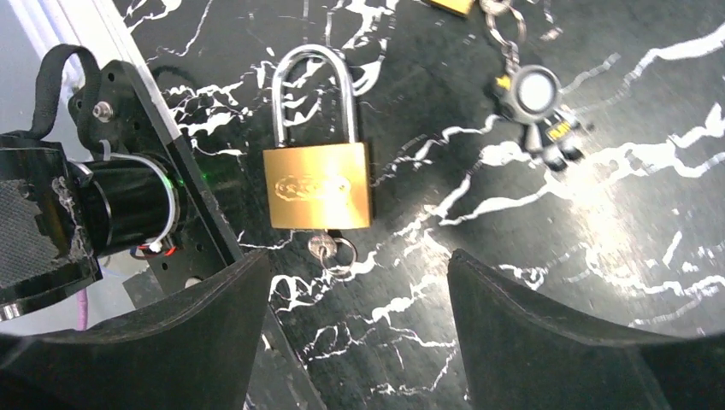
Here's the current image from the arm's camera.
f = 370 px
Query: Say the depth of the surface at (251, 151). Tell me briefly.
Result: Along the camera's viewing axis, the surface at (251, 151) is 25 cm out.
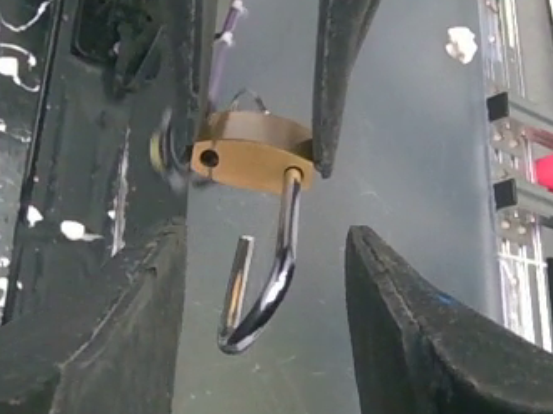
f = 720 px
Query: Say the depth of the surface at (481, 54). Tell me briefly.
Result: Along the camera's viewing axis, the surface at (481, 54) is 86 cm out.
